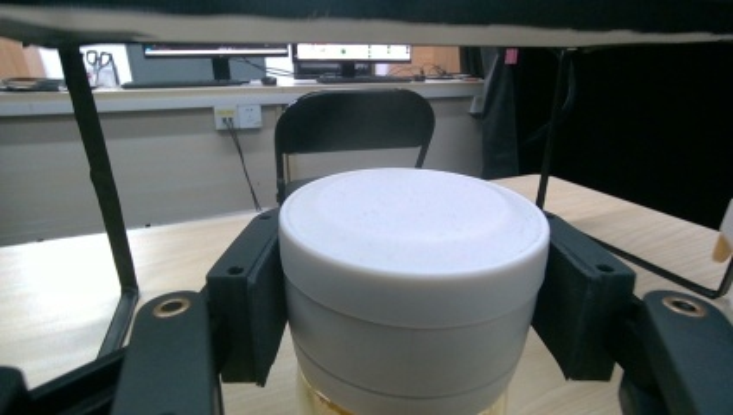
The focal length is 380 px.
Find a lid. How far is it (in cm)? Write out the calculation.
Pixel: (414, 234)
Edges: (280, 248), (545, 248)
Apparent size = 545 - 280 = 265 px
Real size ≈ 4.9 cm
Depth = focal length × real size / apparent size = 380 × 4.9 / 265 = 7.0 cm
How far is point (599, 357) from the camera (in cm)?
7.1
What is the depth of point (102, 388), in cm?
6.1
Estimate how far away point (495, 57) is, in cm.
143.0
